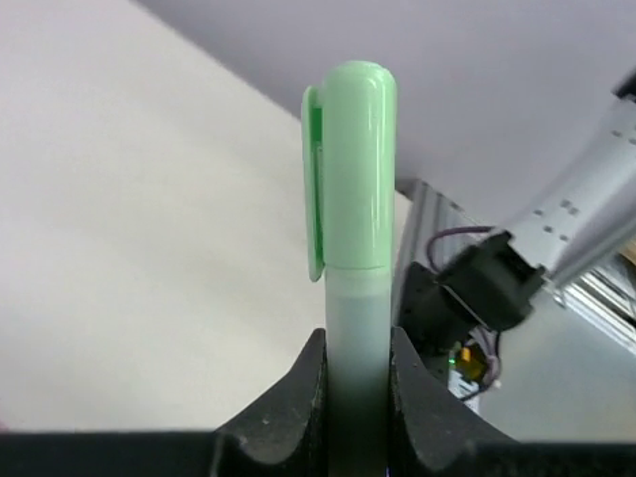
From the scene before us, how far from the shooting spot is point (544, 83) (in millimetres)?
701

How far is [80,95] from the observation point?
545 millimetres

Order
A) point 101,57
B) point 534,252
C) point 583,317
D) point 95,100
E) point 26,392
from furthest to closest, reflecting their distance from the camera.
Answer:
point 583,317, point 101,57, point 95,100, point 534,252, point 26,392

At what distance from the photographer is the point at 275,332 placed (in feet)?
1.583

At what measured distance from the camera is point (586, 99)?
0.698 metres

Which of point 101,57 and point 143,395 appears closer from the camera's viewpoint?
point 143,395

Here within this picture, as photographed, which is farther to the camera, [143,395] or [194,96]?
[194,96]

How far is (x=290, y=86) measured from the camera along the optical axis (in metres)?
0.793

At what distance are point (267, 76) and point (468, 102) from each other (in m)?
0.290

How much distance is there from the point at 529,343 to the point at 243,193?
43.4cm

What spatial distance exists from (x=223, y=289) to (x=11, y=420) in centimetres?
19.5

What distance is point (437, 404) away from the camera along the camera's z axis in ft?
0.289

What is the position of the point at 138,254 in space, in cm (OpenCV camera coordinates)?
(-14.9, 1.4, 45.9)

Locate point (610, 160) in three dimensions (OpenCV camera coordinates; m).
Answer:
(0.274, -0.073, 0.478)

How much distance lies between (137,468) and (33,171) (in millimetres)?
483

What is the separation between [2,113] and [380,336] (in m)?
0.483

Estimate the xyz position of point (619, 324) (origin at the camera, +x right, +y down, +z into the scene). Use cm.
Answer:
(53.8, 15.3, 89.5)

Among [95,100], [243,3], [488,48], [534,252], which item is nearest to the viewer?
[534,252]

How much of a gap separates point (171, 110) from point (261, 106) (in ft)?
0.456

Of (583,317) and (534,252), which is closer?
(534,252)

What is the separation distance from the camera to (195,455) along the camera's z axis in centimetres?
3.7

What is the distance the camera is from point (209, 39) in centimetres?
77.6

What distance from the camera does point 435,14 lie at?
2.254 feet
